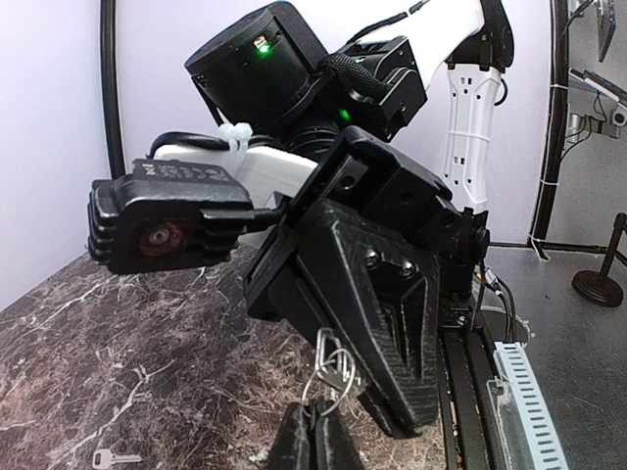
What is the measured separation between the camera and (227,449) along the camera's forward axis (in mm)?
263

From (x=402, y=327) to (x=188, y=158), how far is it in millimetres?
106

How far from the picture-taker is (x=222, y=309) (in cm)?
47.6

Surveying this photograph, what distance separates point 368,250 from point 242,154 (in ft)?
0.196

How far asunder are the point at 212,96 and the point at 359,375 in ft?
0.508

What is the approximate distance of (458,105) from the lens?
373 millimetres

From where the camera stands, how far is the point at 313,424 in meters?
0.077

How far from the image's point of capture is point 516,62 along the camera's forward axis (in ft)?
1.669

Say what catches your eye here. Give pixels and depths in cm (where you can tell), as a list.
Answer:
- marble table (118, 362): 35.7 cm
- loose key (108, 457)
- keyring (331, 364)

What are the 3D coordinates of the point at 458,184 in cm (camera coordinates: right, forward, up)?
(19.7, 39.8, 6.7)

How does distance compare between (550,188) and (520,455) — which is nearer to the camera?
(520,455)

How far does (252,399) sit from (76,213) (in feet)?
2.044

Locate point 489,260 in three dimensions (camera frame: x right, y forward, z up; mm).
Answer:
(359, 588, -47)

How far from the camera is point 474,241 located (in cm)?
40.9

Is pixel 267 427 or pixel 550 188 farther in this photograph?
pixel 550 188

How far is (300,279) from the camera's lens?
12.8 cm

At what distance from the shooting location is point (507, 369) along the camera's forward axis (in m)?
0.331

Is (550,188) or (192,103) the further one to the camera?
(192,103)
